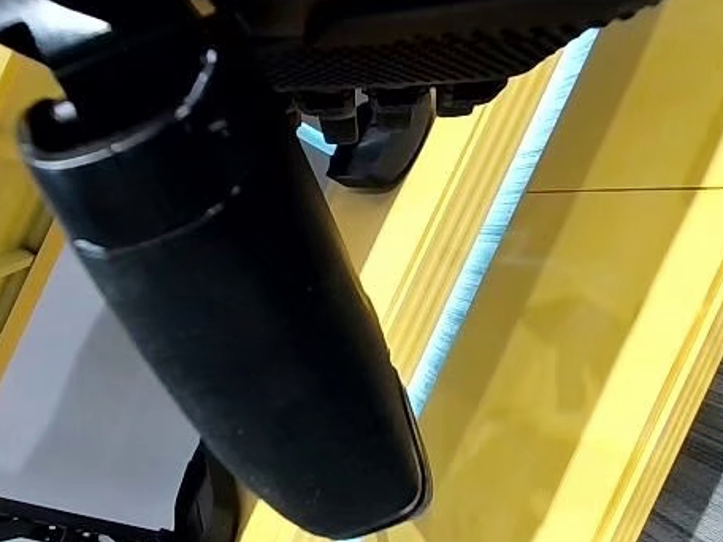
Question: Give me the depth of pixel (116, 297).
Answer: Roughly 6.3 cm from the viewpoint.

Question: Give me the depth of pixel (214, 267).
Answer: Roughly 6.0 cm from the viewpoint.

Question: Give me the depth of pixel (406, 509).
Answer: Roughly 10.8 cm from the viewpoint.

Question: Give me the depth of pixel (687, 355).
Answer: Roughly 49.0 cm from the viewpoint.

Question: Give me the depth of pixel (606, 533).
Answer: Roughly 48.8 cm from the viewpoint.

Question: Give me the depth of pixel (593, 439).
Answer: Roughly 53.6 cm from the viewpoint.

